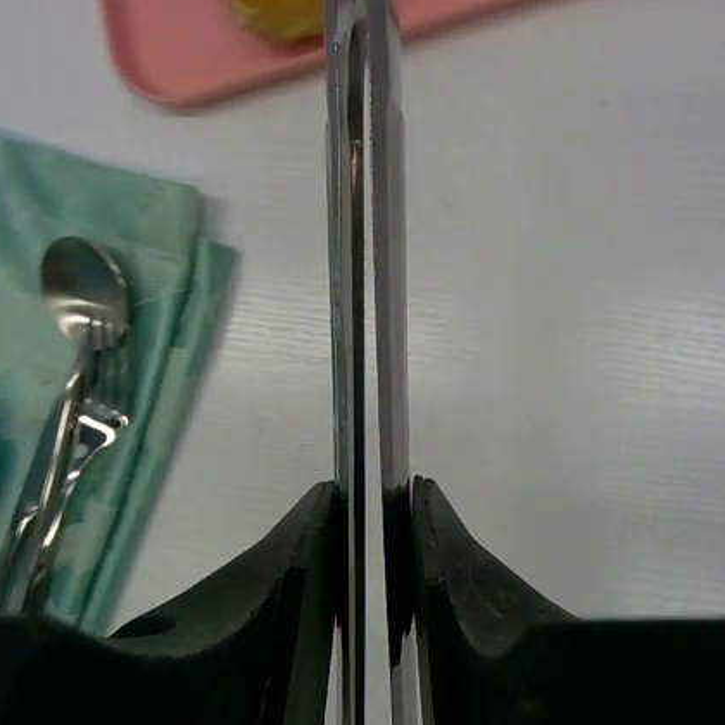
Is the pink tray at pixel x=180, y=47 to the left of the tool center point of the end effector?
yep
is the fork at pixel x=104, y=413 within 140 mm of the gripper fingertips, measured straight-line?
nope
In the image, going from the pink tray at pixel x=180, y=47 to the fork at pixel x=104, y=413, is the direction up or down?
down
